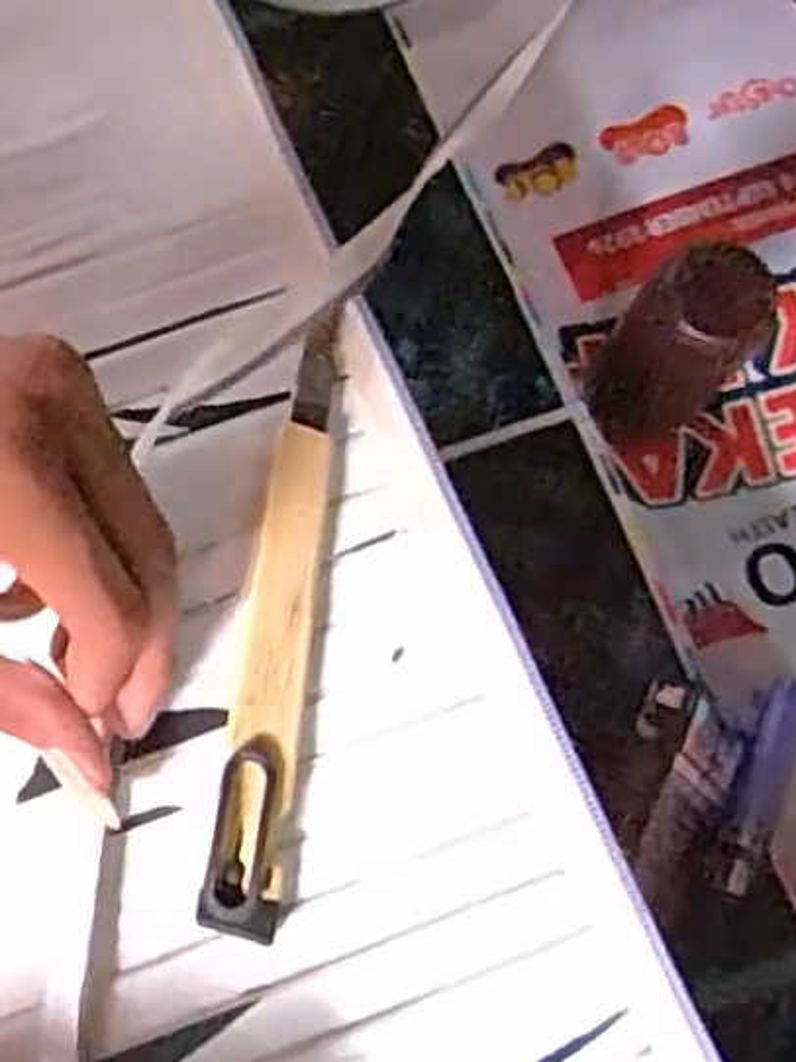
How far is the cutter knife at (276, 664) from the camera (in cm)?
30.4
